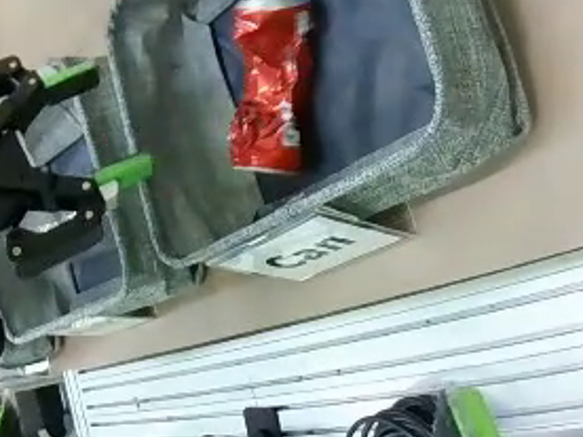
Q: How far into the scene is point <531, 423>, counting from the camera?
A: 595 mm
Q: depth of point <307, 150>
A: 544 mm
Q: Which is the more faraway one, point <34, 256> or point <220, 359>?
A: Point <220, 359>
Q: What distance separates point <531, 423> from point <102, 210>?
A: 386 mm
Q: Work out how far point <463, 252> is from point <396, 201>.
A: 53 mm
Q: Given 600 mm, is point <102, 210> nearer the camera than that? True or false?
A: True
Q: Not the pixel distance, the real one: how far is point <307, 150> from point <34, 256>?
A: 206 mm
Q: Camera distance of point <396, 201>?
A: 461 mm
